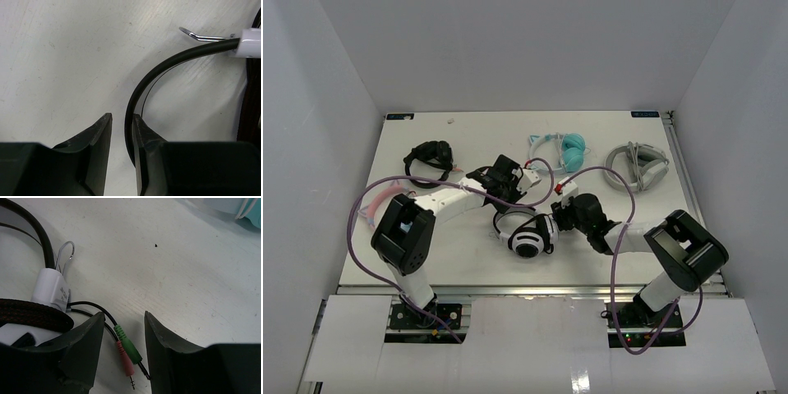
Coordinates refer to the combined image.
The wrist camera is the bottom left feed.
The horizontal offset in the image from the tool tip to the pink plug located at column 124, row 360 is 0.1 cm to the right.
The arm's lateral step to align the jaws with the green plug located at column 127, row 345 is 0.3 cm to the right.
